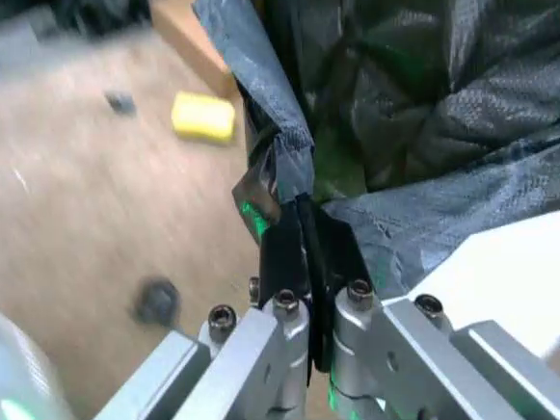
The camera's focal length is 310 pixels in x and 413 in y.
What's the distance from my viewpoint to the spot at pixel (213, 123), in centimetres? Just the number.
60.9
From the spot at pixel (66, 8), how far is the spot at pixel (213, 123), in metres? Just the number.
0.461
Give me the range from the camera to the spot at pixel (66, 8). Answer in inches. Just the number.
28.4
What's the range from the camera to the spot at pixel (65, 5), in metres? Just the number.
0.721
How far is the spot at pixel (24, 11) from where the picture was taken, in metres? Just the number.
0.709
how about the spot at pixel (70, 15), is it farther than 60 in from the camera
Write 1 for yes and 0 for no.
0
